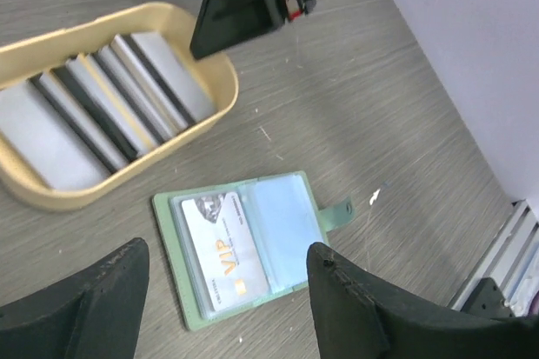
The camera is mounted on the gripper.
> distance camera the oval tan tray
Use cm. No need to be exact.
Approximately 25 cm.
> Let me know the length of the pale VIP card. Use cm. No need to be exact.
Estimated 9 cm.
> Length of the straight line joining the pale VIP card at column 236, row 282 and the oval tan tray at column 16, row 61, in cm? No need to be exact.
I'd say 22 cm.
